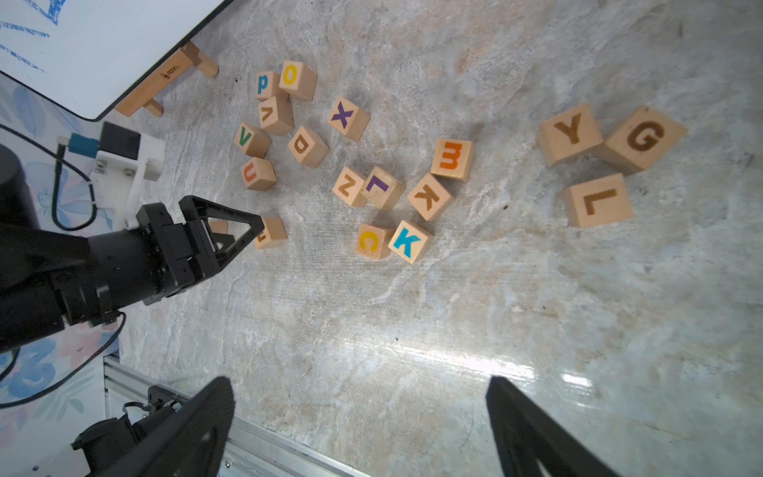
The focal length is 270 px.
Q: If a spotlight sweeping sideways lit the plain wooden cube @ (597, 202) first and then the light-wood letter block @ (411, 239), which way was it moving, right or left?
A: Left.
Q: With y measured upward from the image's bottom edge, is the y of the brown-lettered block @ (650, 133) greater than the y of the light-wood letter block @ (411, 239)?
A: Yes.
Q: Scanning the image like a line of Arabic text, which would you come to first, the light-wood letter block @ (411, 239) or the brown-lettered block @ (650, 133)?
A: The brown-lettered block.
